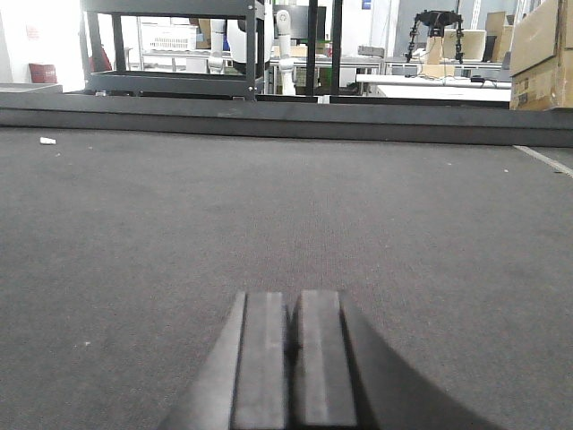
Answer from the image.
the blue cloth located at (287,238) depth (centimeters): Not in frame
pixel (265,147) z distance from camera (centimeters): 95.4
